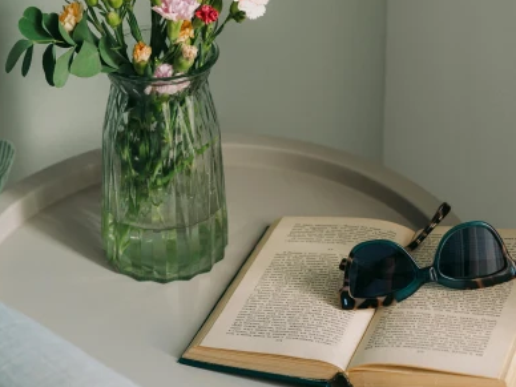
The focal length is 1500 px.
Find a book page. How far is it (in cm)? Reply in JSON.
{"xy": [298, 293], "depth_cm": 119.0}
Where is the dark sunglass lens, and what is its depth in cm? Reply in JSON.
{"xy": [471, 254], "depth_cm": 116.7}
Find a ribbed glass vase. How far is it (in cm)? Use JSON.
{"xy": [162, 177], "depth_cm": 122.2}
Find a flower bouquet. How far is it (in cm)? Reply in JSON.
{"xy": [146, 73], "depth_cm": 119.6}
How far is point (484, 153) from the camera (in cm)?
147.1
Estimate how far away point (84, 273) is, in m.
1.265
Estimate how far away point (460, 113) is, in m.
1.503
